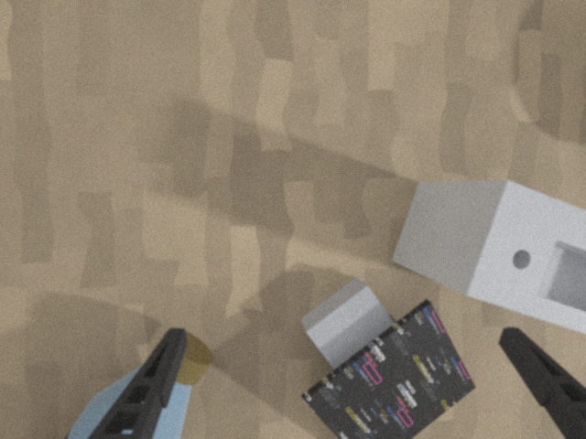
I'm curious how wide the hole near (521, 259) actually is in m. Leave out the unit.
0.009
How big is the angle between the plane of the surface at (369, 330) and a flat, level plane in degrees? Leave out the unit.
0
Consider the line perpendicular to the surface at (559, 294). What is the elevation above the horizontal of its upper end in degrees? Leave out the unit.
90
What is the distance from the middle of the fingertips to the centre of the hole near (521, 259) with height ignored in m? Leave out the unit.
0.091
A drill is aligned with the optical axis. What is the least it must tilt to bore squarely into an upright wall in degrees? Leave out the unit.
80
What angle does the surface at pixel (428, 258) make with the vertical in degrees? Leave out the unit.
0
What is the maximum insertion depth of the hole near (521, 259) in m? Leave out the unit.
0.008
